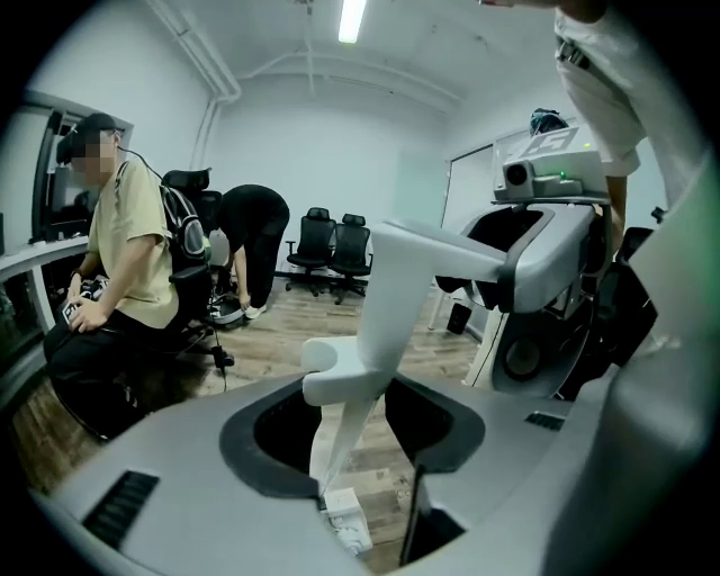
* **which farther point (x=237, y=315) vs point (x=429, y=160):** point (x=429, y=160)
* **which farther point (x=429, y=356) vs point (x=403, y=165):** point (x=403, y=165)
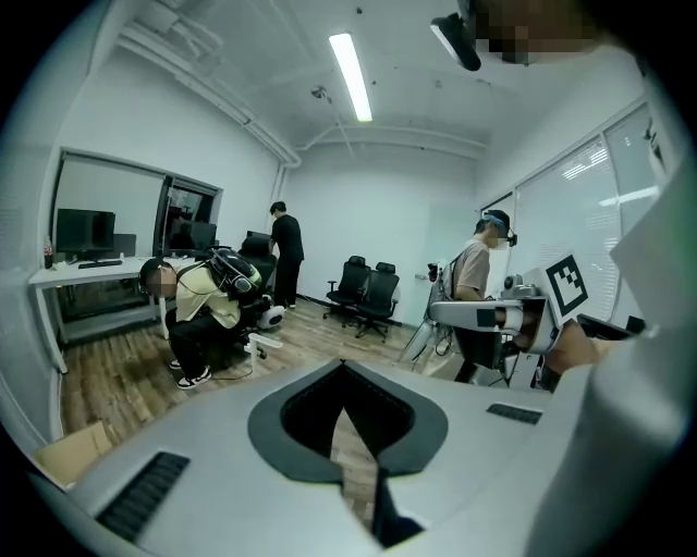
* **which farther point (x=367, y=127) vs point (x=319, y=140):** point (x=319, y=140)
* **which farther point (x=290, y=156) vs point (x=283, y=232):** point (x=290, y=156)
